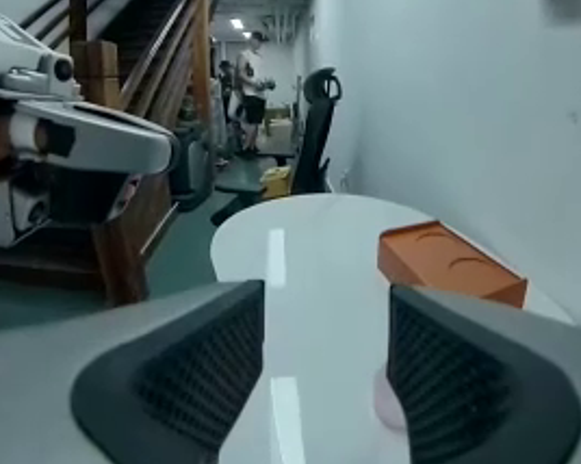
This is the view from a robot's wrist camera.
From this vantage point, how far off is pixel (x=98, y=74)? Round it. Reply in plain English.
The distance between the lens and pixel (x=98, y=74) is 120cm.
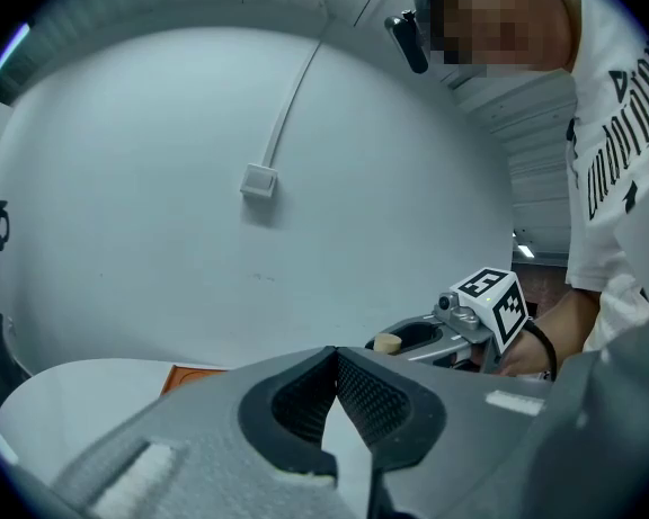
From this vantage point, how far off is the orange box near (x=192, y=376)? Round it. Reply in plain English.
The distance between the lens and the orange box near (x=192, y=376) is 30cm.
